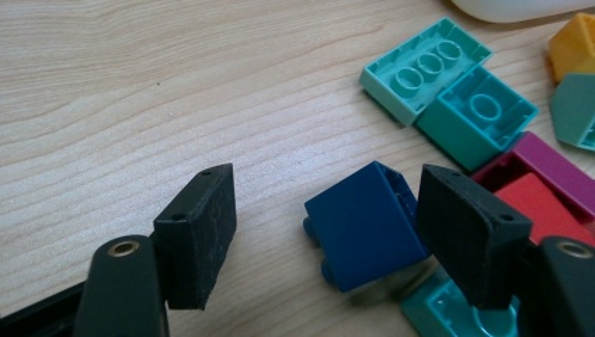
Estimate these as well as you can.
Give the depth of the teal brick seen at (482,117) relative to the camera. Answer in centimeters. The depth is 12.1 cm.
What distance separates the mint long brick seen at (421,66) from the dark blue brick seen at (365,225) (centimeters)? ~9.4 cm
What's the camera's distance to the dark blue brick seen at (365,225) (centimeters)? It's 8.5 cm away.
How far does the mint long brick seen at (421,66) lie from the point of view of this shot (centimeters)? Maybe 14.2 cm.
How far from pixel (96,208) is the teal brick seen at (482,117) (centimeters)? Roughly 15.0 cm in a straight line.
